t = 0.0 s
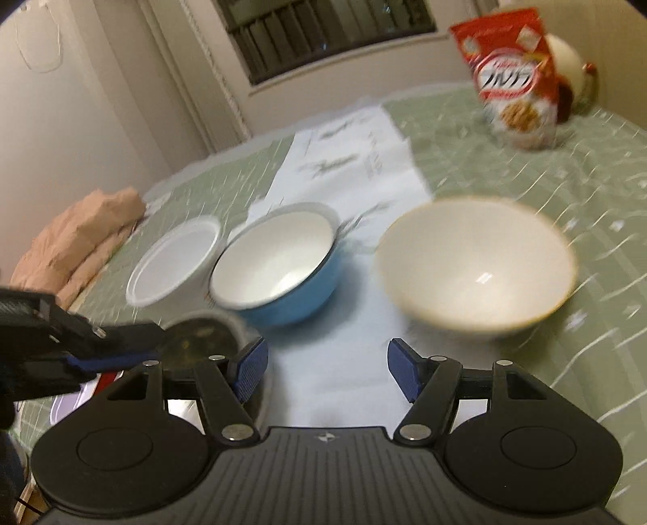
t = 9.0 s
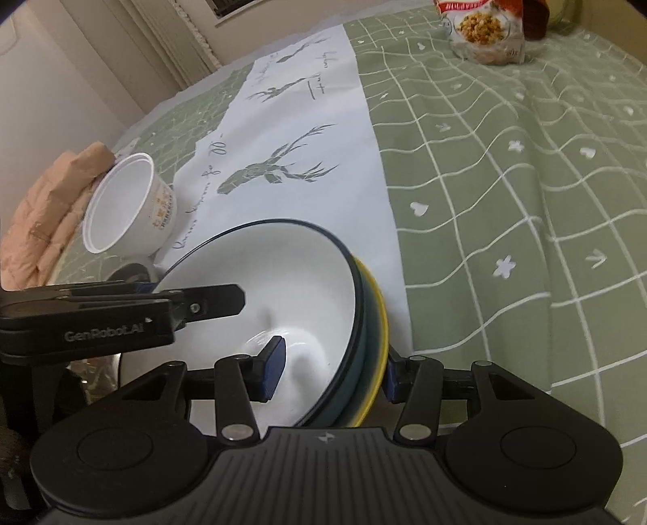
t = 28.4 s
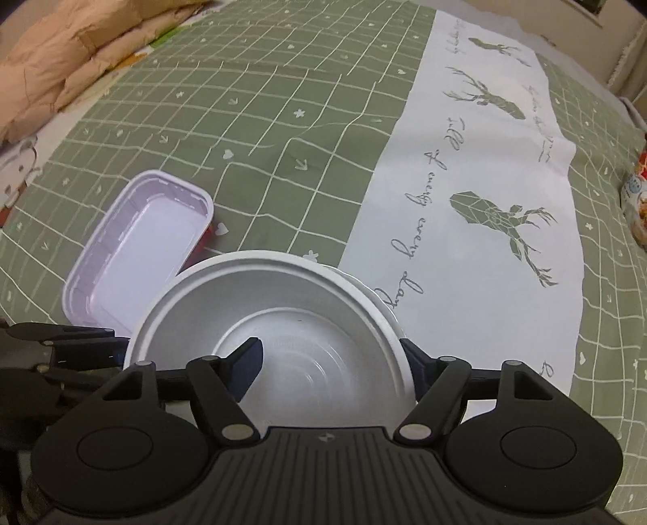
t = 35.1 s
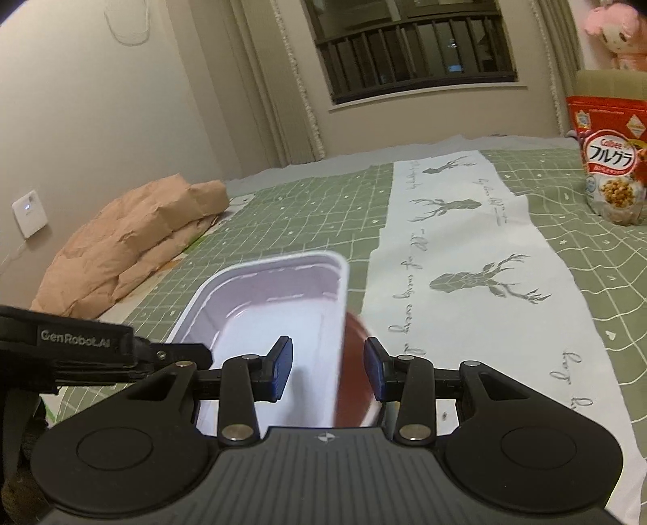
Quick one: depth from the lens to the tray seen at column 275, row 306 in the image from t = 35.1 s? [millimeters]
216

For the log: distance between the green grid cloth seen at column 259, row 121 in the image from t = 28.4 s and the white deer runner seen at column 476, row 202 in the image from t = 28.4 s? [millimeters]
281

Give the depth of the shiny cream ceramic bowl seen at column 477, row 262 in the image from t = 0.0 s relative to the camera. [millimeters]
234

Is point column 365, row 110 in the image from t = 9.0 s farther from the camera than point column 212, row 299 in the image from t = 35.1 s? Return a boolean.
true

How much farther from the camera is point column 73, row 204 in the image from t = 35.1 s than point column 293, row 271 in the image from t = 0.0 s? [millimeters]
598

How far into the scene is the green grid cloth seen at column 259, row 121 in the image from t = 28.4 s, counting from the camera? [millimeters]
339

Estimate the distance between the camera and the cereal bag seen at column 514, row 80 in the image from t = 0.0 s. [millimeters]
359

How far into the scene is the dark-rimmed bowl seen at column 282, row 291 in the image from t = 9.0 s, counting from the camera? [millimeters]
166

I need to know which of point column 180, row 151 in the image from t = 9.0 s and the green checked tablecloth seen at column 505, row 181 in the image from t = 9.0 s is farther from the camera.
point column 180, row 151 in the image from t = 9.0 s

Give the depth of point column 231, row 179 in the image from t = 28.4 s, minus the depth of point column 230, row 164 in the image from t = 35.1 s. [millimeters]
-1527

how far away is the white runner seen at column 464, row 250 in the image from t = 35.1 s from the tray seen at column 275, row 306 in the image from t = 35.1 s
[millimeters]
342

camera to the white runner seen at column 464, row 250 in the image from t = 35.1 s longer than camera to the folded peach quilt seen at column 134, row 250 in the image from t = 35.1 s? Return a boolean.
false

